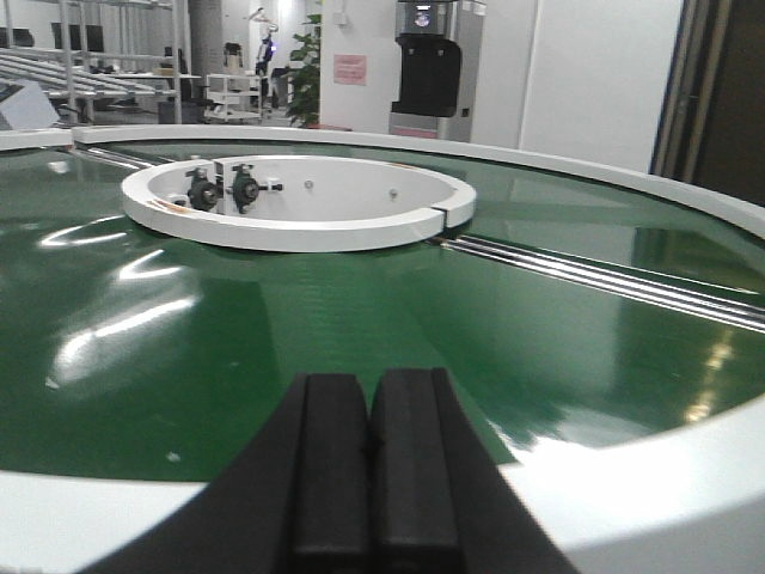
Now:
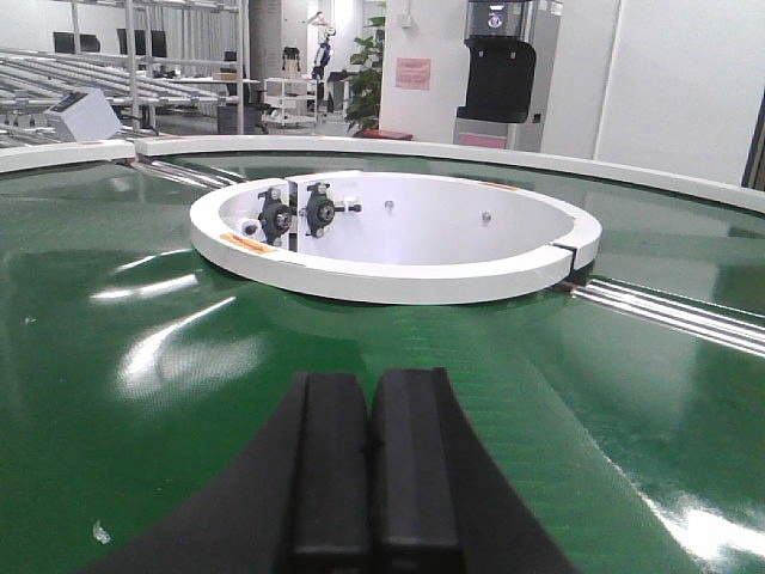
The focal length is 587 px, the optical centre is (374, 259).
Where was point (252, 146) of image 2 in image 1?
[184, 135]
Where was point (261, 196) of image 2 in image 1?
[189, 175]
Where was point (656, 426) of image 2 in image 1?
[473, 323]
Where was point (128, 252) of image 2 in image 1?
[65, 219]
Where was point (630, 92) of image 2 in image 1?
[549, 88]
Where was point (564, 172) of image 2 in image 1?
[473, 158]
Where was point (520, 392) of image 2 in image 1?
[378, 306]
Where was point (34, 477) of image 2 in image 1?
out of view
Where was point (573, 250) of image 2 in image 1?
[444, 211]
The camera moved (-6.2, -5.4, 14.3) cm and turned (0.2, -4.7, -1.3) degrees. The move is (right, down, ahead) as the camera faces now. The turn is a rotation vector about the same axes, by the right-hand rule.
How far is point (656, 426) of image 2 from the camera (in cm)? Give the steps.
In image 1: (473, 323)
Lens distortion: small
With the camera's turn undone = (473, 323) rotated by (-0.2, 4.7, 1.3) degrees = (522, 329)
Parallax in x = 522 - 656 = -134 px
Pixels from centre = 522 - 374 = 148 px
Depth = (focal length * move right - pixels from centre * move ahead) / parallax = (587 * (-6.2) - 148 * 14.3) / (-134) = (-3639.4 - 2116.4) / (-134) = -5755.8 / (-134) = 43.0 cm
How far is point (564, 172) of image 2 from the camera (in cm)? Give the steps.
In image 1: (473, 158)
Lens distortion: small
With the camera's turn undone = (473, 158) rotated by (-0.2, 4.7, 1.3) degrees = (526, 161)
Parallax in x = 526 - 564 = -38 px
Pixels from centre = 526 - 374 = 152 px
Depth = (focal length * move right - pixels from centre * move ahead) / parallax = (587 * (-6.2) - 152 * 14.3) / (-38) = (-3639.4 - 2173.6) / (-38) = -5813 / (-38) = 153.0 cm
